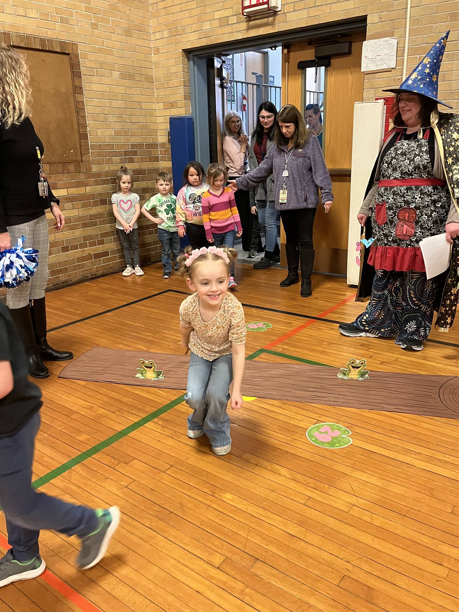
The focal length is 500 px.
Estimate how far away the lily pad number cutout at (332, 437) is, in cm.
232.8
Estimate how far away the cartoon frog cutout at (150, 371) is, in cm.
296.5
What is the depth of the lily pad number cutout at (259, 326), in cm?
375.2
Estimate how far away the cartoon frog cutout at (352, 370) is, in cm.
286.3
